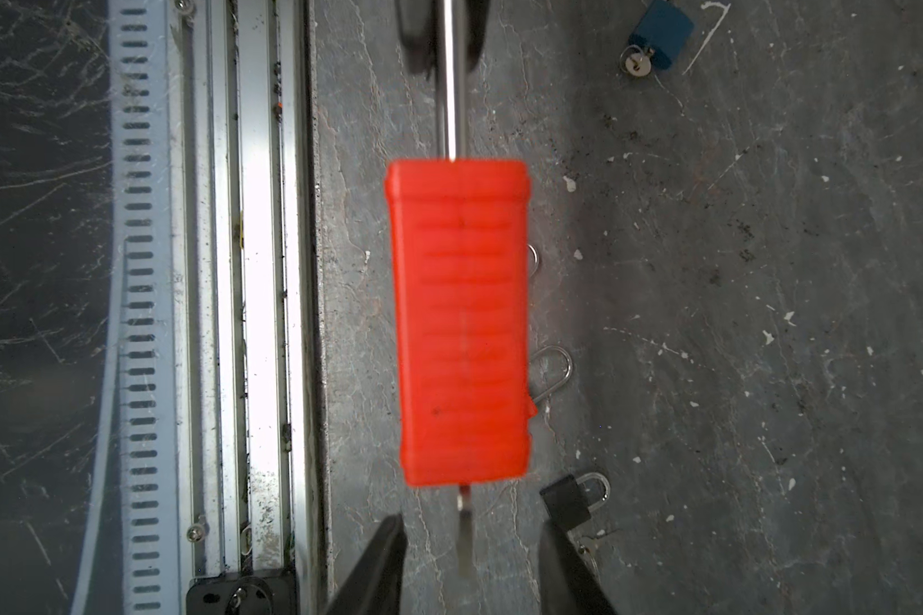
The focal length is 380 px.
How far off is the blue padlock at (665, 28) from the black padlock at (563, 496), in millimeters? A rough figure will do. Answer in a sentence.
A straight line from the black padlock at (563, 496) to the blue padlock at (665, 28) would be 342 millimeters long.
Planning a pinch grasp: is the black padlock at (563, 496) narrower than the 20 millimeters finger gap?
no
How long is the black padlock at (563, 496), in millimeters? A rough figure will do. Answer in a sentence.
The longest measurement of the black padlock at (563, 496) is around 54 millimeters.
